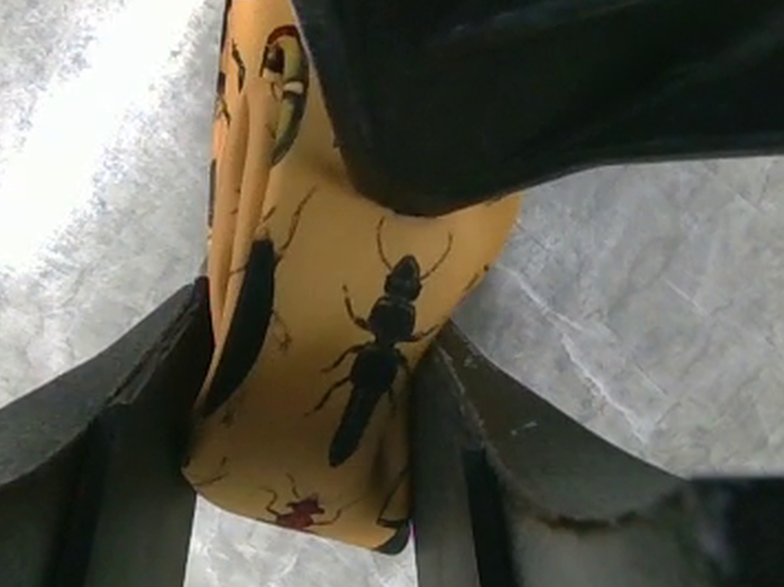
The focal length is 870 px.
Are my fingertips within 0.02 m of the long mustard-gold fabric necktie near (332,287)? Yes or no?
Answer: No
